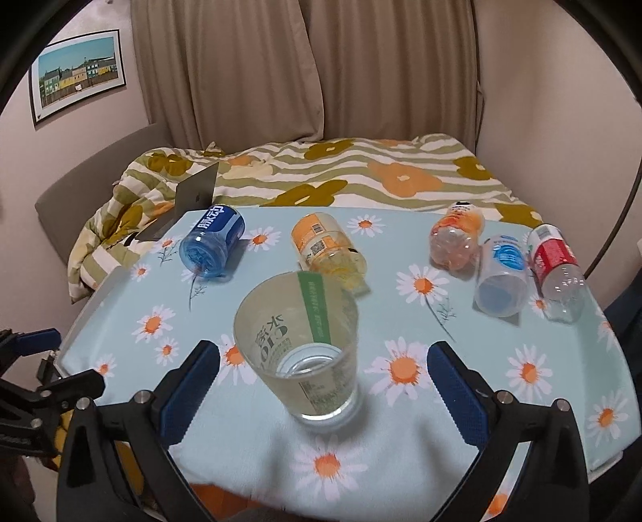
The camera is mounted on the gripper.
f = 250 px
[request] With the daisy tablecloth at (401,422) as zero, what's the depth of the laptop at (193,197)? Answer in a sentence.
[reply] With the daisy tablecloth at (401,422) set to zero depth, the laptop at (193,197) sits at 23.2 inches.
[request] Determine whether pixel (355,126) or pixel (502,370) is closer to the camera. Answer in a sentence.
[reply] In the comparison between pixel (355,126) and pixel (502,370), the closer to the camera is pixel (502,370).
[request] how far away is pixel (354,233) from the camera in this shot
Answer in a sentence.
[reply] By my estimate, pixel (354,233) is 13.3 inches from the camera.
[request] What's the front-to-back distance from pixel (259,319) to pixel (390,307), relative to the camera? Answer in a sentence.
[reply] The difference in camera distance, pixel (390,307) minus pixel (259,319), is 4.0 inches.
